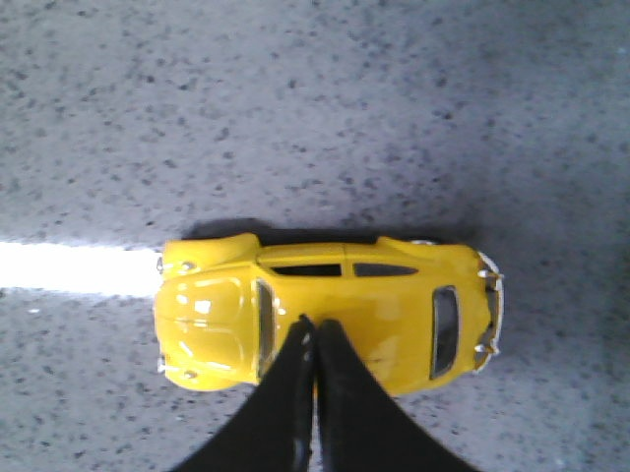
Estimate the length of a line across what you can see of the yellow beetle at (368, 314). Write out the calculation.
Physical size ≈ 10.6 cm
Opposite edges: (153, 309), (501, 318)
Apparent size = √((501 - 153)² + (318 - 309)²) = 348 px
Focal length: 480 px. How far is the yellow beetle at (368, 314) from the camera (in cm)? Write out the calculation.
Distance = focal length × physical size / apparent size = 480 × 10.6 / 348 = 14.6 cm
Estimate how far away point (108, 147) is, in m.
0.16
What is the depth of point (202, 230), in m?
0.16
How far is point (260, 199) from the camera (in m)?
0.16
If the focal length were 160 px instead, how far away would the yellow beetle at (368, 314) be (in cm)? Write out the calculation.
Distance = focal length × physical size / apparent size = 160 × 10.6 / 348 = 4.9 cm
